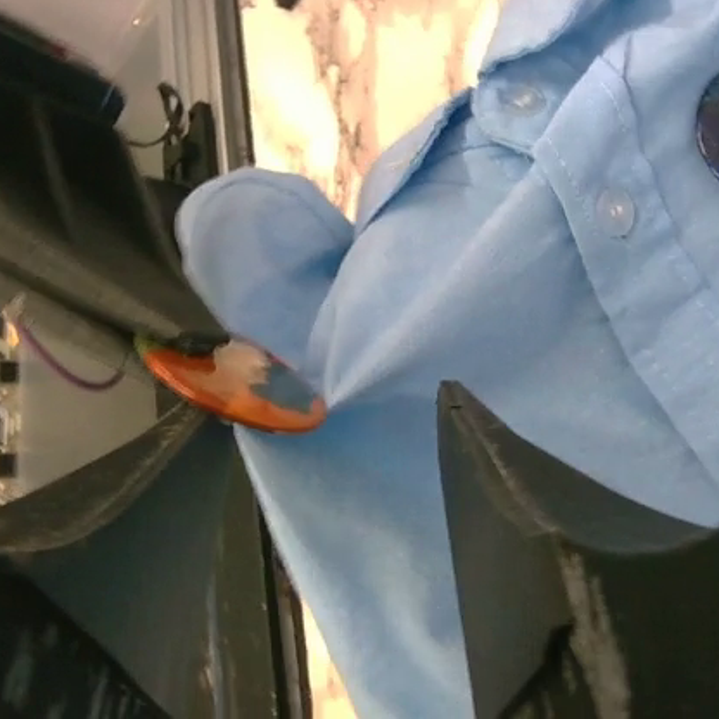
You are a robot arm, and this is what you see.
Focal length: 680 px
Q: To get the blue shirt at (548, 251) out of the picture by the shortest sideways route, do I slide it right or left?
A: right
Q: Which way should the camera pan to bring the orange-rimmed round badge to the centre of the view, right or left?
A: left
